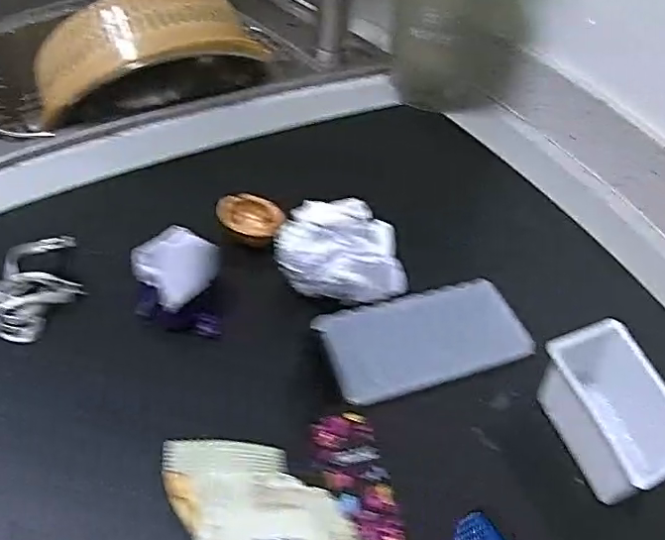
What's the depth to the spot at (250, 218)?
0.349 m
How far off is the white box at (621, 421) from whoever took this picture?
0.289 m
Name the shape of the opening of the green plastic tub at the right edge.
Rectangular, but the tub is white.
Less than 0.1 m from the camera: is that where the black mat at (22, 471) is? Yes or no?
no
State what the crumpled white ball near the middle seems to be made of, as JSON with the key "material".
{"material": "paper"}
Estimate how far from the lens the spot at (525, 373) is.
0.308 m
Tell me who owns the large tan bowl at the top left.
The photo can't show who owns that bowl.
